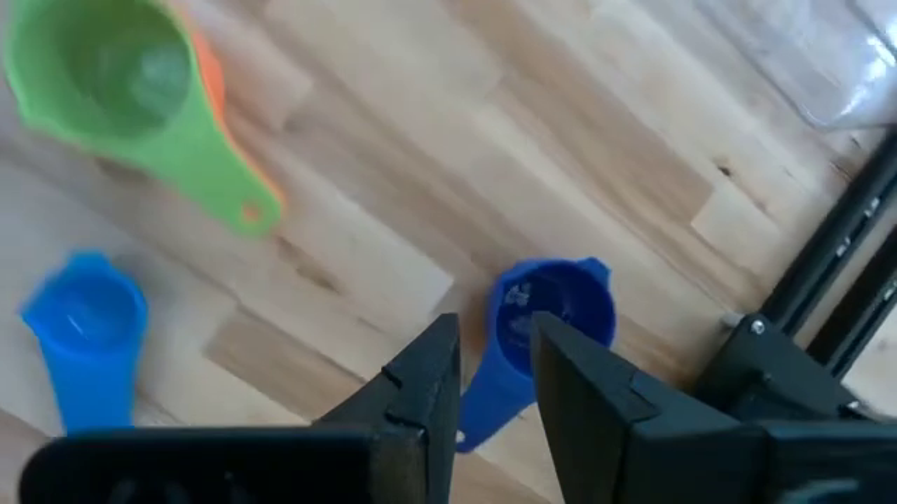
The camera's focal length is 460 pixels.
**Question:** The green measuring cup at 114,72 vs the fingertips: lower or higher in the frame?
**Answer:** Higher

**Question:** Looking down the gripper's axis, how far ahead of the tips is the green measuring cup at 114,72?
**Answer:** 6.6 in

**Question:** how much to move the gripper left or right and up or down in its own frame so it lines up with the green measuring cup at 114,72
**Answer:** 7.8 in to the left; 2.4 in up

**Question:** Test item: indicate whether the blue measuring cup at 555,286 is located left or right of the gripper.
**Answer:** Right

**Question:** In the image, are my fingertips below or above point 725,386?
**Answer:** Above

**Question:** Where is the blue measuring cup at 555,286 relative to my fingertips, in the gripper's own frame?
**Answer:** 1.9 in to the right; 2.4 in down; 6.1 in forward

